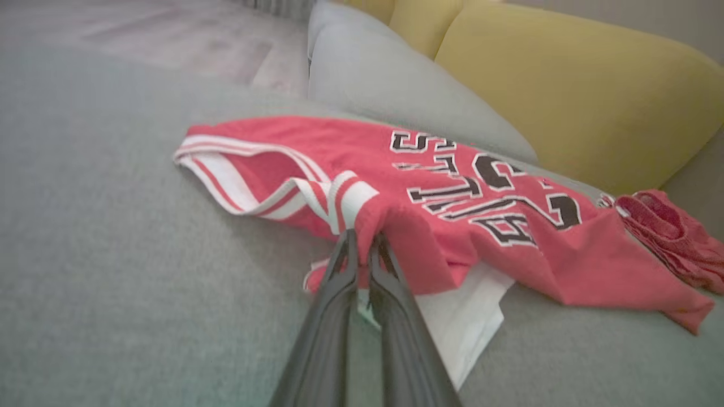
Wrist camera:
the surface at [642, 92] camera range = 55 centimeters
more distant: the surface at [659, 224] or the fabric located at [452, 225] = the surface at [659, 224]
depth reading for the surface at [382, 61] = 77 centimeters
